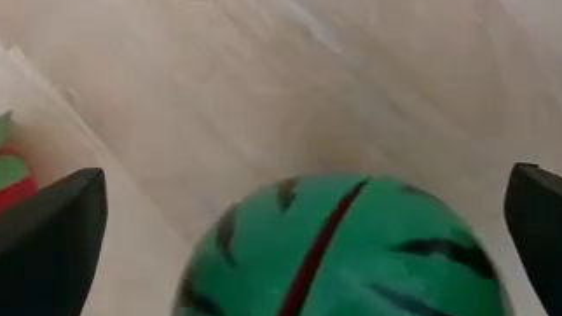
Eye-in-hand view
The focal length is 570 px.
In the gripper frame, where vertically is the green striped ball @ (344, 290) compared with the gripper's line of pointing? Answer in millimeters. Number only. Positive means down.
+6
How far left or right of the fingertips is the green striped ball @ (344, 290)? Answer in millimeters. Number only. Use signs: + is right.
+5
